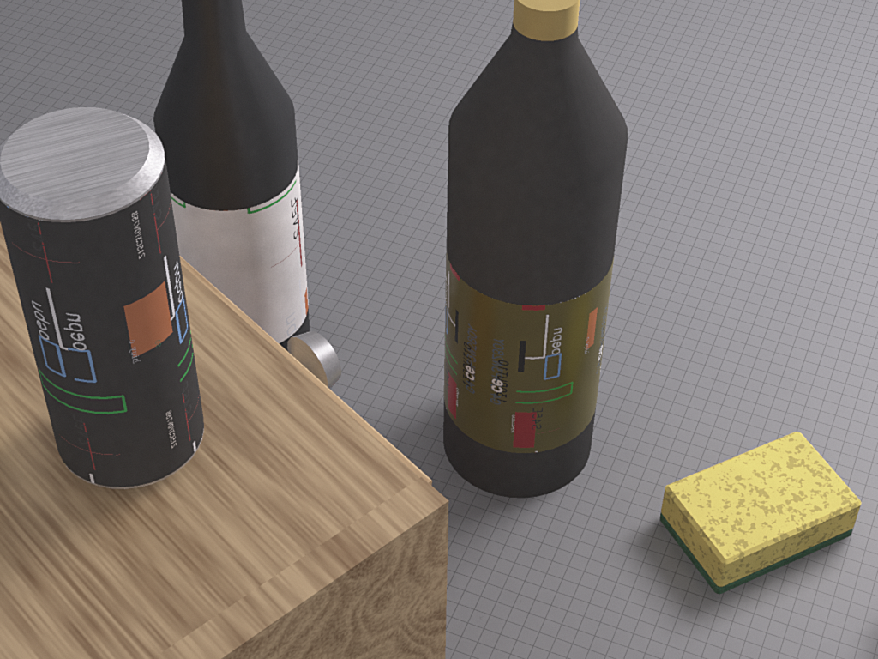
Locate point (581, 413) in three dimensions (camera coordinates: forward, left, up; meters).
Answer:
(0.875, -0.079, -0.046)

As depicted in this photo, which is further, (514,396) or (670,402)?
(670,402)

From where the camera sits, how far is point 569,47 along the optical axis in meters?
0.723

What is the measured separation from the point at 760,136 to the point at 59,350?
29.19 inches

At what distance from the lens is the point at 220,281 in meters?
0.890

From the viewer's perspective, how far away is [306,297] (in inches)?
37.26

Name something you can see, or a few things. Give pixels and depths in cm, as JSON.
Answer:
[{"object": "bottle", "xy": [529, 256], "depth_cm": 77.2}]

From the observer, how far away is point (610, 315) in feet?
3.317

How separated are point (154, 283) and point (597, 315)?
36.9 cm

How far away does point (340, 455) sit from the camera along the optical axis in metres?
0.572

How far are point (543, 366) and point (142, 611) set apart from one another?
0.349 metres

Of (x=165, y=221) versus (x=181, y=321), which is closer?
(x=165, y=221)

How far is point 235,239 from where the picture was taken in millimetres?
867

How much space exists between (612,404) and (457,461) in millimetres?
110

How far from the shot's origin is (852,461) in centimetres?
92.7

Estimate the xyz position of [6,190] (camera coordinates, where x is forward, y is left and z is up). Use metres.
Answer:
(0.471, 0.129, 0.042)

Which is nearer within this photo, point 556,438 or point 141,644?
point 141,644

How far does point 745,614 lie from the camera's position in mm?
851
